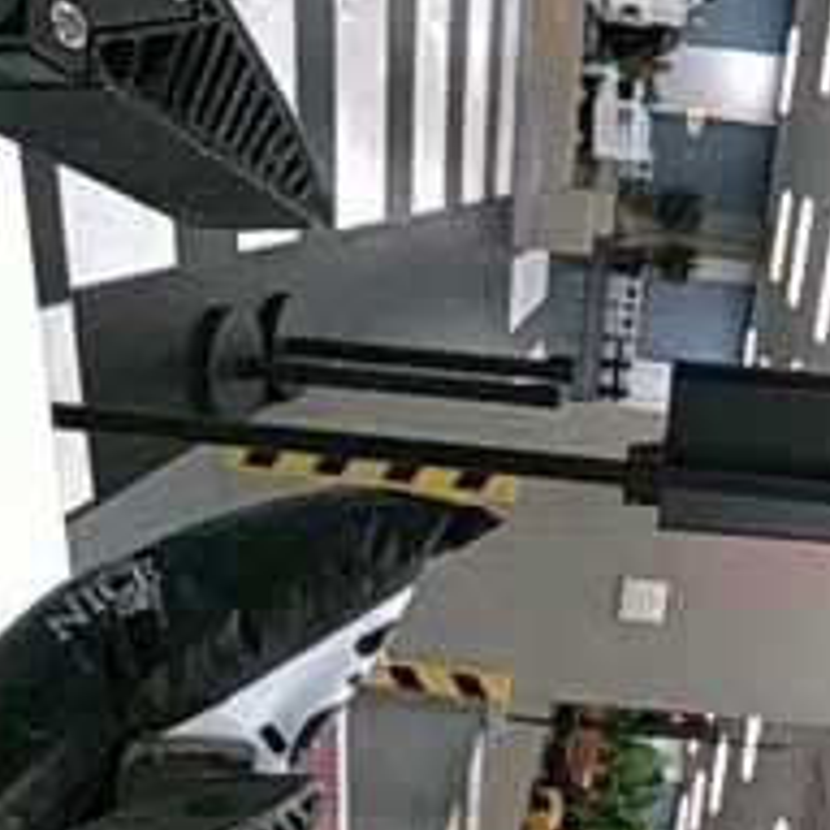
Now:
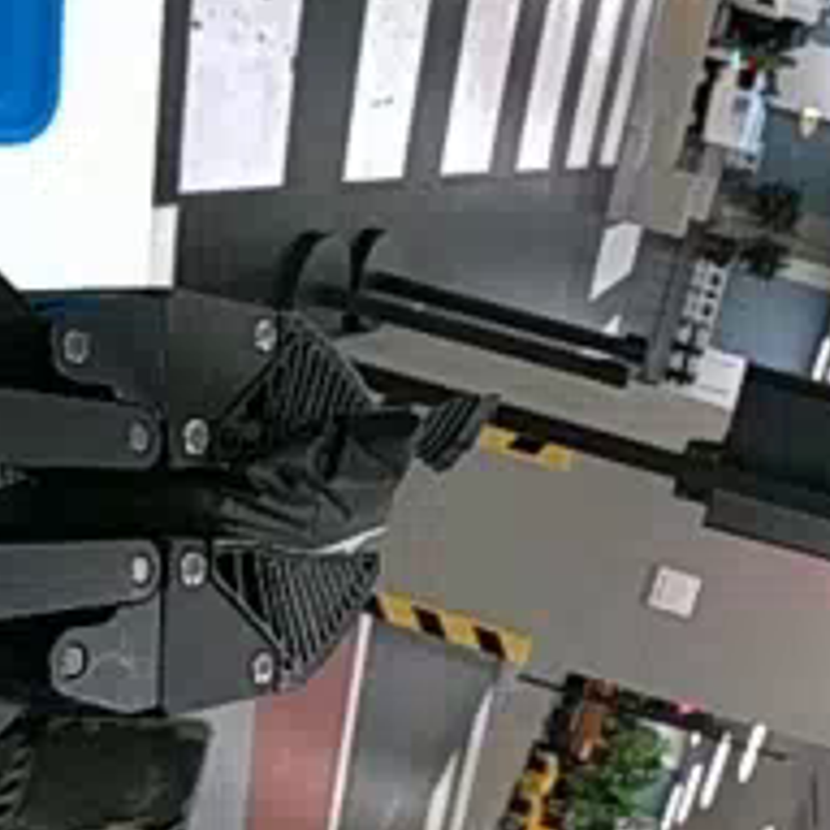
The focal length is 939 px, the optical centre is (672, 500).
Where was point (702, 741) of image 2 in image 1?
[700, 747]
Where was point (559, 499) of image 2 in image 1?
[515, 530]
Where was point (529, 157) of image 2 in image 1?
[424, 200]
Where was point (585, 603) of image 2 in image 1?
[557, 628]
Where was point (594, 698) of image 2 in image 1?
[585, 725]
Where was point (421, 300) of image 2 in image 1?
[339, 357]
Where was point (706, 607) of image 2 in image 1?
[677, 610]
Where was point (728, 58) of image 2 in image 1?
[604, 72]
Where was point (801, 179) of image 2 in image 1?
[698, 179]
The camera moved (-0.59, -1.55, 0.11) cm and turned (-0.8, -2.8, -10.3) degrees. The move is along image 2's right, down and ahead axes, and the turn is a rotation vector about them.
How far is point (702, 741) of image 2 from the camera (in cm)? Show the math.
Same point in image 1: (700, 747)
Lens distortion: small
Without the rotation = (700, 747) rotated by (0.8, 2.8, 10.3) degrees = (702, 739)
Disparity in y = 739 − 741 = -2 px, too small to triangulate
Depth ≈ 905.1 cm
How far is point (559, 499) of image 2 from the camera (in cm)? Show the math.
Same point in image 1: (515, 530)
Lens distortion: small
Without the rotation = (515, 530) rotated by (0.8, 2.8, 10.3) degrees = (560, 493)
Disparity in y = 493 − 499 = -6 px, too small to triangulate
Depth ≈ 248.0 cm
